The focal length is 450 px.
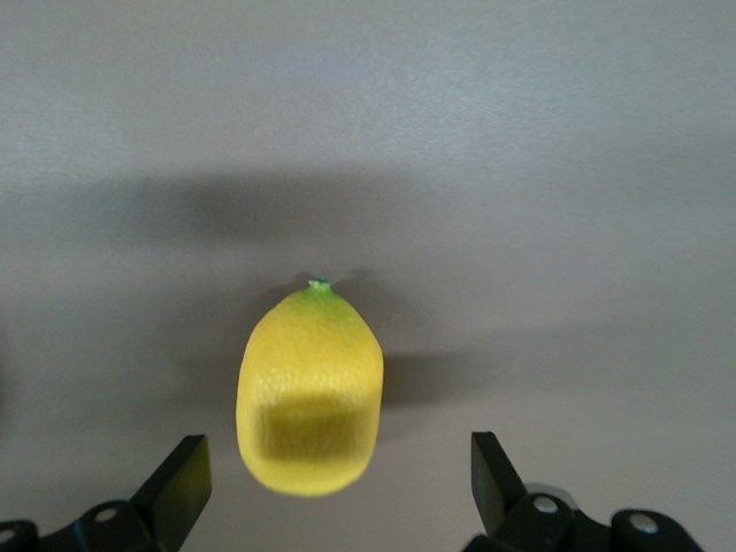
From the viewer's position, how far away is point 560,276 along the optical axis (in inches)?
7.92

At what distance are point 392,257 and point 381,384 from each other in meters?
0.06

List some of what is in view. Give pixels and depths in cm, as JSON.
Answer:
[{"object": "lemon", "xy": [308, 392], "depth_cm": 15.5}]

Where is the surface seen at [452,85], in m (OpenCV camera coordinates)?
(0.033, -0.078, 0.180)

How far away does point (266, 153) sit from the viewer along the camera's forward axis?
7.35 inches

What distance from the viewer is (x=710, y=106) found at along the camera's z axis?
0.18 m

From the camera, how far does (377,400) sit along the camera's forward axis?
0.572ft

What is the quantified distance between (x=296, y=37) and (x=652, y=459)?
262mm

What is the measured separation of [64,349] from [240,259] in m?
0.10

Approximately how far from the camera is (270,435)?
0.515ft

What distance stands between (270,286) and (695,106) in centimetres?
19.6

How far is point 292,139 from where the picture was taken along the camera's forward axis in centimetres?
18.5

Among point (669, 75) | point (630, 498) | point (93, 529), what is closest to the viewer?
point (93, 529)

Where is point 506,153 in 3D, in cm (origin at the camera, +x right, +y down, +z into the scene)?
(5.7, -5.2, 18.7)

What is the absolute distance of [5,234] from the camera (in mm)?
195

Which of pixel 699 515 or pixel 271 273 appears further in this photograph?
pixel 699 515

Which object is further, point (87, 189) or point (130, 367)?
point (130, 367)

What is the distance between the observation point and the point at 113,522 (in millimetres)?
100
